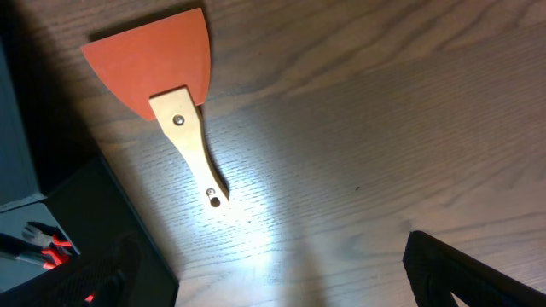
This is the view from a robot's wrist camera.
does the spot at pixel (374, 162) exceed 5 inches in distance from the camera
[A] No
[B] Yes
[B]
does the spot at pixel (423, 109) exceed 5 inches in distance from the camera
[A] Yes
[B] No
[A]
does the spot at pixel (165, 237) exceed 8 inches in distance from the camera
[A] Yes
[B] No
[A]
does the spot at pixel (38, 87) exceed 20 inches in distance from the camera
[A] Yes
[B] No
[B]
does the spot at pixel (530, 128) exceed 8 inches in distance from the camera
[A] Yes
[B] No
[A]
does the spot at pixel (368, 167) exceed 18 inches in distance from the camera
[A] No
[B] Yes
[A]
